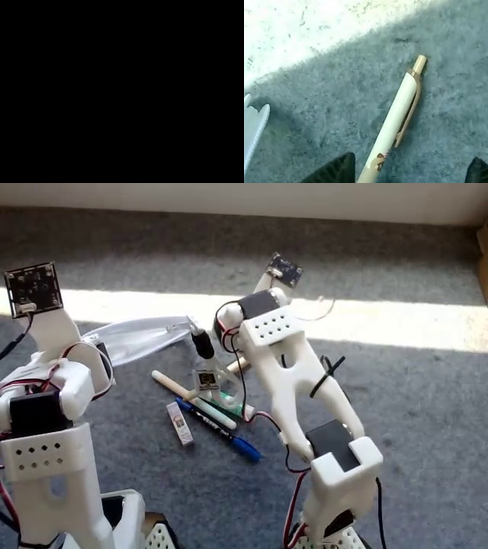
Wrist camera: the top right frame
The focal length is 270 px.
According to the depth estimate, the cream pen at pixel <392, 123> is 17 centimeters from the camera.
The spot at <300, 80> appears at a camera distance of 20 centimeters.
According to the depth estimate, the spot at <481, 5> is 16 centimeters from the camera.
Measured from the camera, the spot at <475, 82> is 16 centimeters away.
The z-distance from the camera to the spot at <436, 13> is 17 centimeters.
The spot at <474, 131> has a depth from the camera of 17 centimeters.
